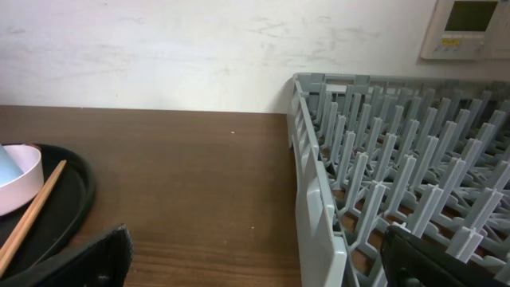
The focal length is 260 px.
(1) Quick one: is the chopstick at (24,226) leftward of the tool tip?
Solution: yes
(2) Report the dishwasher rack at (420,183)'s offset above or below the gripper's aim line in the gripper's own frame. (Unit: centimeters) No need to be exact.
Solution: down by 13cm
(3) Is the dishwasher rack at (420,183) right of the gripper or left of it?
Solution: right
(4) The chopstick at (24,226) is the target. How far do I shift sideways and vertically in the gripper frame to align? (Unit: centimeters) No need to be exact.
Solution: left by 26cm; down by 14cm
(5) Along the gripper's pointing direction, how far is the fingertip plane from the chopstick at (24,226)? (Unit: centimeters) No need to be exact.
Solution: roughly 15cm
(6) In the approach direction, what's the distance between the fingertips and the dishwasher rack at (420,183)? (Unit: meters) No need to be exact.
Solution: roughly 0.24m
